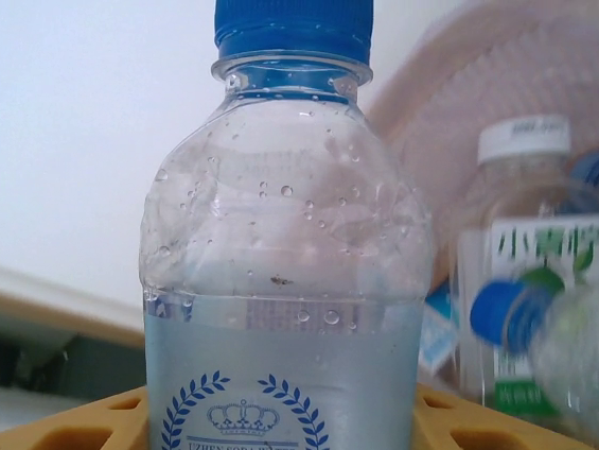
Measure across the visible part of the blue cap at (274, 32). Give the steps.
Physical size ≈ 3.1 cm
Endpoints: (215, 32), (371, 32)
Apparent size = 371 - 215 = 156 px
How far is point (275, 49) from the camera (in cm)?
7.6
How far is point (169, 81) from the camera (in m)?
0.437
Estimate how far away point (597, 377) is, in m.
0.158
